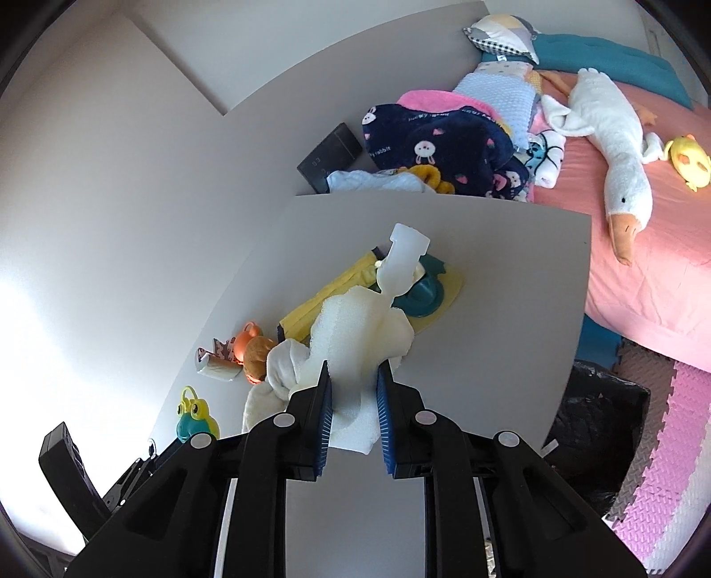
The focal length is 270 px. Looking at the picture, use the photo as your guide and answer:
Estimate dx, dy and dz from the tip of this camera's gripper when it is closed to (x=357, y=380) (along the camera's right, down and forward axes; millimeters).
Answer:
(0, 1, -10)

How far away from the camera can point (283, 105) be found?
0.419 meters

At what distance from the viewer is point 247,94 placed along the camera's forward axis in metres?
0.364

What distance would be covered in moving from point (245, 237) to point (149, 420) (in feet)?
1.327

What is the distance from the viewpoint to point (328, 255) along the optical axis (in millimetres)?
348

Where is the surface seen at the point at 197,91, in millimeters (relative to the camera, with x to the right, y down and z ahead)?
(-262, -343, 294)

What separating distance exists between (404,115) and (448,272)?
399 mm

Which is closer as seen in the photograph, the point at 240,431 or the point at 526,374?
the point at 526,374

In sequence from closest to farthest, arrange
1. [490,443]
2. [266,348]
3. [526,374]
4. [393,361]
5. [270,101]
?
[490,443] → [393,361] → [526,374] → [266,348] → [270,101]

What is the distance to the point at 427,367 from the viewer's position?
0.212 metres

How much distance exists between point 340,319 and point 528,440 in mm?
158

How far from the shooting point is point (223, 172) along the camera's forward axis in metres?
0.389

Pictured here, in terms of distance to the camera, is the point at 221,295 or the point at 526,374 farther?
the point at 221,295

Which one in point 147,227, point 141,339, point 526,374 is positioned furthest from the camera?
point 141,339

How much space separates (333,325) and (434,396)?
0.121 meters

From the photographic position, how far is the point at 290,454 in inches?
2.60

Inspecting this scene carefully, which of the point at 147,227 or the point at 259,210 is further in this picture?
the point at 259,210

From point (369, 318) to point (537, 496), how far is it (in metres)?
0.098

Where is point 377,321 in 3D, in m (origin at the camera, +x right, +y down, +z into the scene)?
(0.010, 0.010, 0.123)

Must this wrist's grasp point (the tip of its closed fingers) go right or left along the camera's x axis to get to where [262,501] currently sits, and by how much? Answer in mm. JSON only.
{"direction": "left", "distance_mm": 21}

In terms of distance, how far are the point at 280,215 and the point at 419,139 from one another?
0.981 feet

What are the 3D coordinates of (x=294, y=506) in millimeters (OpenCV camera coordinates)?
(-57, 193, 195)

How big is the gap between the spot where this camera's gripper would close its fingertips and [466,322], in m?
0.126

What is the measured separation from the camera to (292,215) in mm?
462

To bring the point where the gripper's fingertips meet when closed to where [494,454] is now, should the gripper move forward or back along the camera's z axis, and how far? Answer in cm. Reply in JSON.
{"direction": "back", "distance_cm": 6.8}

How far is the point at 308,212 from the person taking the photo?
0.437 m

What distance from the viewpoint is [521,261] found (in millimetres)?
212
